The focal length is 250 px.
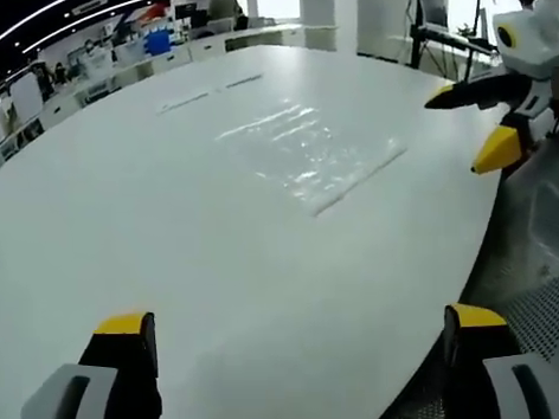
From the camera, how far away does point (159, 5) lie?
3120 mm

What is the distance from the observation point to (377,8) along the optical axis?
303.4cm

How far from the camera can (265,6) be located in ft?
13.020

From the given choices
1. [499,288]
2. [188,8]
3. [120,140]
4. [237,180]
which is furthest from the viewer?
[188,8]

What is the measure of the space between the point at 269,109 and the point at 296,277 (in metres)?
0.323

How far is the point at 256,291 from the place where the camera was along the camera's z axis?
17.5cm

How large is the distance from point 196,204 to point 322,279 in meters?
0.149

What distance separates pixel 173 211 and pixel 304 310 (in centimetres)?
16.5

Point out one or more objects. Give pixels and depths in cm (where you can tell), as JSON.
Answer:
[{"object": "clear resealable bag", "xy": [307, 144]}, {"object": "big white table", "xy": [147, 221], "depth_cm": 23.5}]

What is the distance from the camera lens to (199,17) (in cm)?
305.7

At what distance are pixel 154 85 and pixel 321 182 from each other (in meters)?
0.773

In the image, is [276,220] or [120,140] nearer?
[276,220]

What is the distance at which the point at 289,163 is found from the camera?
285mm

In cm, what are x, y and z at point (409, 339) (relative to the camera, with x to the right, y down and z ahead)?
(8.4, 8.7, 13.4)

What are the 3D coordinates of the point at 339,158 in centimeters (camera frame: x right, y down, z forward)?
(7.0, -6.1, 28.7)

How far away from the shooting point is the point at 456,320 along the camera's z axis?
0.076m

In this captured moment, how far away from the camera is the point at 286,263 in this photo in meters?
0.190

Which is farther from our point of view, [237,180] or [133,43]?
[133,43]
